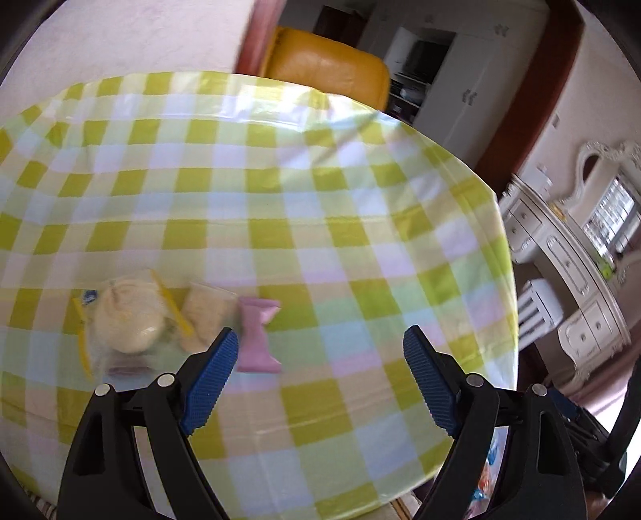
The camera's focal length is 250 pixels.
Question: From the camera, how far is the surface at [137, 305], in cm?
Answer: 15.2 centimetres.

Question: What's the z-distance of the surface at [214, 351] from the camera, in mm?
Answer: Roughly 87 millimetres.

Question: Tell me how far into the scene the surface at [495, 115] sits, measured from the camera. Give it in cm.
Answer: The camera is 116.7 centimetres from the surface at [495, 115].

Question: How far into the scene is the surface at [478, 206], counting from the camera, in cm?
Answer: It's 31.7 centimetres away.

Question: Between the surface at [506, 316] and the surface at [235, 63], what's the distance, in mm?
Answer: It's about 777 millimetres.

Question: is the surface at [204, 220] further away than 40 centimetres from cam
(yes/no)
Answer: No

